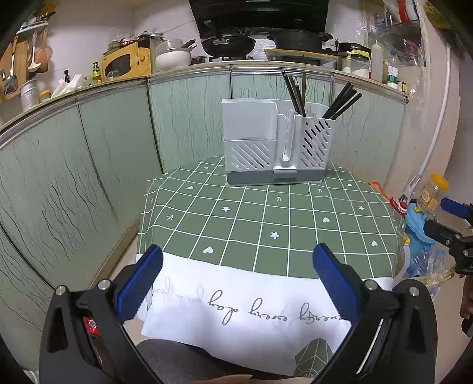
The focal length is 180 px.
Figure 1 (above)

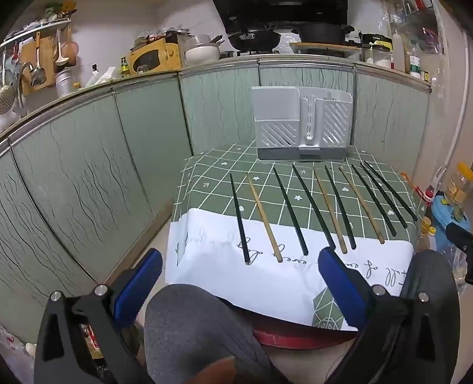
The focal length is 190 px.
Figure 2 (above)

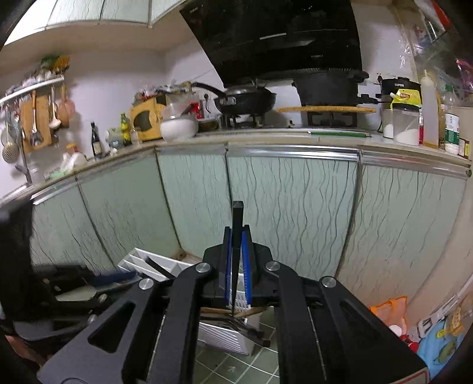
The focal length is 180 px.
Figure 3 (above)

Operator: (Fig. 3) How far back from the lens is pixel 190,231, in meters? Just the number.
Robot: 0.974
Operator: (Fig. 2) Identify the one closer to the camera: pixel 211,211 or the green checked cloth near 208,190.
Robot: pixel 211,211
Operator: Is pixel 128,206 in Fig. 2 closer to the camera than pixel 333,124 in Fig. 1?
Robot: No
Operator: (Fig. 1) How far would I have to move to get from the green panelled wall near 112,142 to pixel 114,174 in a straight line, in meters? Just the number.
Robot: 0.144
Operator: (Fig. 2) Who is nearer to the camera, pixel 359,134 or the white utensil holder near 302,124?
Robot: white utensil holder near 302,124
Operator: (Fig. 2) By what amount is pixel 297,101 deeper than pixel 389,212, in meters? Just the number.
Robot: 0.102
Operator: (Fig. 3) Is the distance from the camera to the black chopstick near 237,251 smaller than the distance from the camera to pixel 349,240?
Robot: Yes
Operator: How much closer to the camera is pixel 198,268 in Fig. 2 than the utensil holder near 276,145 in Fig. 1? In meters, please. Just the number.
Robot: 0.097
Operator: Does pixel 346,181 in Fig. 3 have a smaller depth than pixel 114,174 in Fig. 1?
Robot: Yes
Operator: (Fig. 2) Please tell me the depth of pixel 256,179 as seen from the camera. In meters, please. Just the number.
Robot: 0.403
